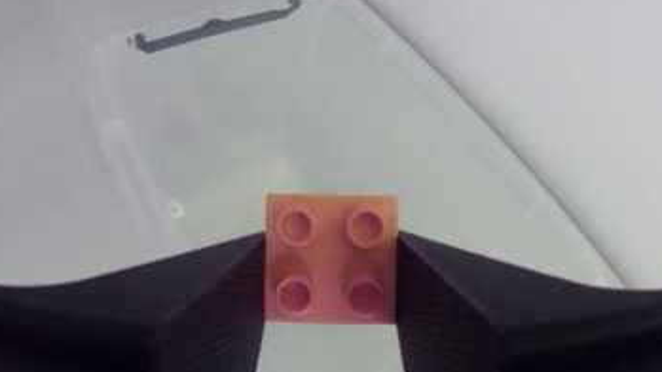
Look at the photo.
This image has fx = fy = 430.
depth margin pixel column 133, row 12 over pixel column 249, row 185 (centimeters): 9
the orange brick near column 332, row 259 distance to camera (centimeters): 10
pixel column 592, row 198 camera range (centimeters): 44
more distant: pixel column 57, row 181 or pixel column 243, row 40: pixel column 57, row 181
pixel column 380, row 369 depth (from camera) (centimeters): 33
pixel column 48, row 215 depth value (centimeters): 33
line length pixel column 249, row 185 to the orange brick near column 332, row 259 (centimeters): 30
